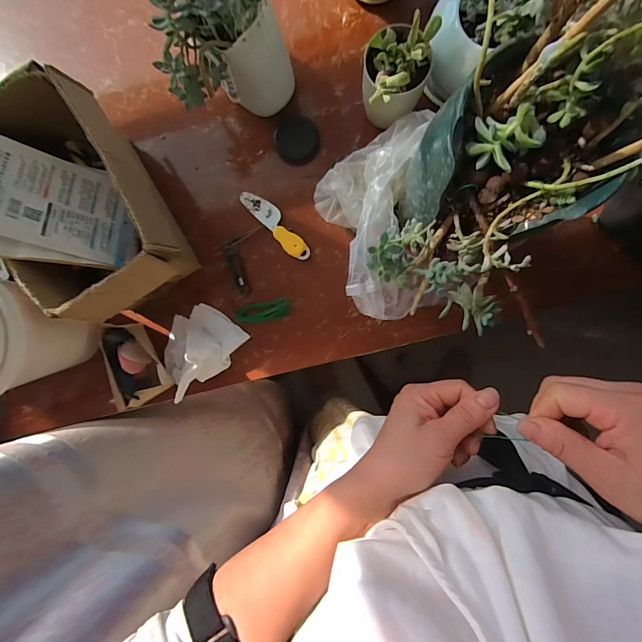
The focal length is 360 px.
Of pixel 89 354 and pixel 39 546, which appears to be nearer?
pixel 39 546

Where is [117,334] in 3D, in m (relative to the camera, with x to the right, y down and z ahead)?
(-0.285, 0.018, 0.507)

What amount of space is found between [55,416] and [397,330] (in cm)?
55.1

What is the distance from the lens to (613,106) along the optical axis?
0.268m

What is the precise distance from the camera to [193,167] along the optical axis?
52.6cm

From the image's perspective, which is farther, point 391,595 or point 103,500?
point 103,500

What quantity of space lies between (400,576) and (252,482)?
18.49 inches

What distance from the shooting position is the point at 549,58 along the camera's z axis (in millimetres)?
223

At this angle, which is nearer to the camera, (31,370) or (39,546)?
(39,546)

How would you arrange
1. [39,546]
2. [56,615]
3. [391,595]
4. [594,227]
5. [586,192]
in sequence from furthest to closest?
[594,227] → [39,546] → [56,615] → [586,192] → [391,595]

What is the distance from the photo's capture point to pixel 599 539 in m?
0.215

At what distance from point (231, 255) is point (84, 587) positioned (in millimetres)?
410

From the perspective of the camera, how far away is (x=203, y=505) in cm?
51.7

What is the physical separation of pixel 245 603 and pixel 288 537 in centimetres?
4.9

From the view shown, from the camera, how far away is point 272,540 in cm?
27.4

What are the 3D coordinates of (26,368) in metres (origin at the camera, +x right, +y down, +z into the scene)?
(-0.330, 0.053, 0.407)

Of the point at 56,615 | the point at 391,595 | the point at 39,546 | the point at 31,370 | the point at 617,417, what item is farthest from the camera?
the point at 31,370

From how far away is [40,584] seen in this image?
0.349 m

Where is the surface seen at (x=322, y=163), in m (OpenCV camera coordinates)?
(0.002, -0.227, 0.522)

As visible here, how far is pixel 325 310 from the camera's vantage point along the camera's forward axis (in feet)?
1.737

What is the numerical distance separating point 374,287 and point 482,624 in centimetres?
27.9

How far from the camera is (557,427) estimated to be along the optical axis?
0.242m

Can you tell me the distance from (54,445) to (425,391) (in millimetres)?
451
